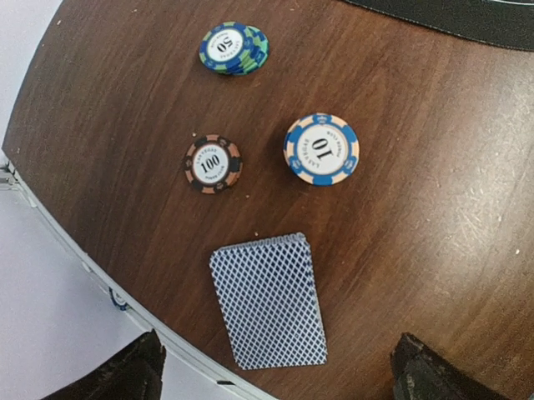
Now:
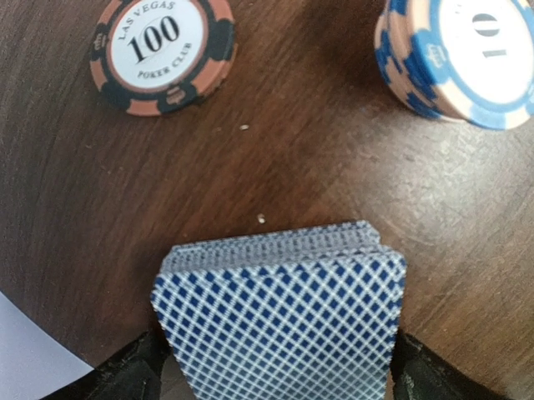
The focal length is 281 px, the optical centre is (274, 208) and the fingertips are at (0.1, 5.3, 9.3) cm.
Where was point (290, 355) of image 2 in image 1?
[265, 287]
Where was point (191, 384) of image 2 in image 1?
[222, 309]
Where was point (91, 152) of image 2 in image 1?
[184, 208]
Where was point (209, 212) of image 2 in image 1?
[235, 232]
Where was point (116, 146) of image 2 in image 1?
[196, 205]
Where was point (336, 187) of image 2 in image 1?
[286, 218]
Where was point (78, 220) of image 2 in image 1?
[177, 238]
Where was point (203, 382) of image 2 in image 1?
[227, 308]
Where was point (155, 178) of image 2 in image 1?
[213, 218]
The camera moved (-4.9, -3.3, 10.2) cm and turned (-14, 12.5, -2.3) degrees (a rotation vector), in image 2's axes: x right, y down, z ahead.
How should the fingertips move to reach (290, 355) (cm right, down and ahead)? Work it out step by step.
In image 1: (265, 287)
Lens distortion: significant, but it mostly cancels in the depth
Corrected for the turn = (265, 287) rotated by (14, -12.5, 2.3) degrees = (202, 216)
Shift in y = 216 - 355 = -139 px
Pixels from centre = 216 - 208 = 8 px
Depth = (focal length * move down - pixels from centre * move ahead) / shift = (281 * (-3.3) - 8 * 10.2) / (-139) = (-927.3 - 81.6) / (-139) = -1008.9 / (-139) = 7.3 cm
Right of the camera ≈ 0.4 cm
Down from the camera ≈ 4.2 cm
Offset = (right, down, depth) - fingertips = (0.4, 4.2, 7.3) - (0.1, 5.3, 9.3) = (0.3, -1.1, -2.0) cm
Between the fingers? no
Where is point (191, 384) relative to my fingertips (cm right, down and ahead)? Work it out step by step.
In image 1: (222, 309)
Lens distortion: too large to triangulate
Estimated depth ≈ 7.3 cm
Right of the camera ≈ -2.6 cm
Down from the camera ≈ 5.5 cm
Offset = (right, down, depth) - fingertips = (-2.6, 5.5, 7.3) - (0.1, 5.3, 9.3) = (-2.7, 0.2, -2.0) cm
Between the fingers? maybe
